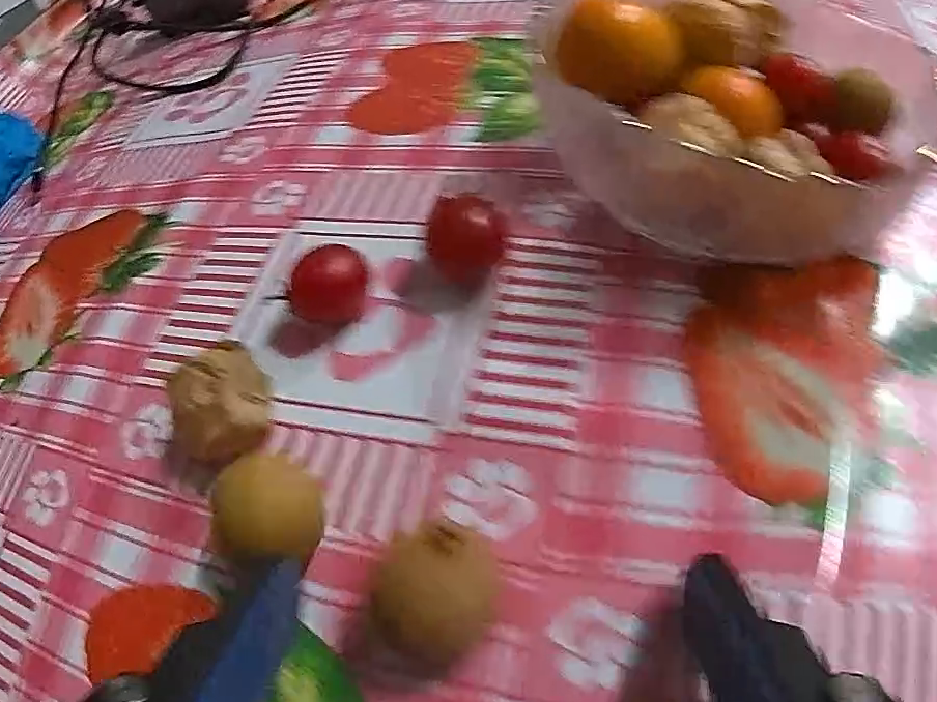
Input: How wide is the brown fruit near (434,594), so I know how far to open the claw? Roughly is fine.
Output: Approx. 1 inch.
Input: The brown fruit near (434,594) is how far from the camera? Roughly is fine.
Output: Approx. 4 inches.
